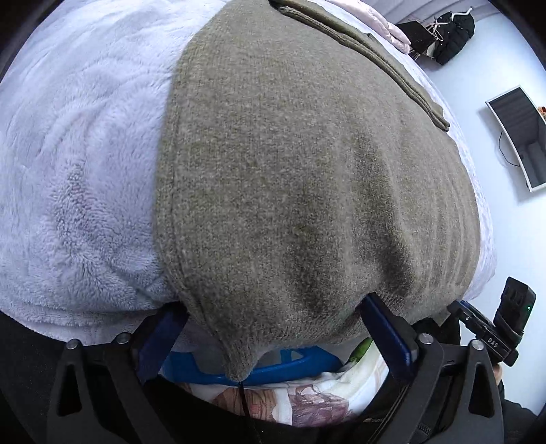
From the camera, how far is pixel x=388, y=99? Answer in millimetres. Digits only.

126

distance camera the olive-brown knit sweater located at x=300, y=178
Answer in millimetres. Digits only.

67

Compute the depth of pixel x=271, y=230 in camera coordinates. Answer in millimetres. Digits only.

68

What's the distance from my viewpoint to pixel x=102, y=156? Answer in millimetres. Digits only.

45

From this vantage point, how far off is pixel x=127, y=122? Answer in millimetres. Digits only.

47

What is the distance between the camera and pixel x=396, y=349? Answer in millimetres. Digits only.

63

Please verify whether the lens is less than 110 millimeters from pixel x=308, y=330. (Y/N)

Y.

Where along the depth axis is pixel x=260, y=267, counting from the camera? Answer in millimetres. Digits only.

68

